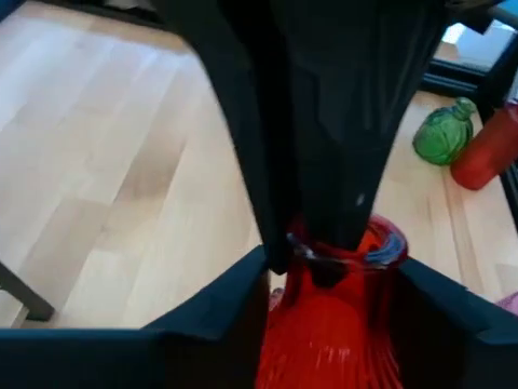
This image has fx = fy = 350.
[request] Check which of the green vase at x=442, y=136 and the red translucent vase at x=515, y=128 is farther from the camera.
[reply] The green vase, I'd say.
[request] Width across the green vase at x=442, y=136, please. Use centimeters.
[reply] 5.9 cm
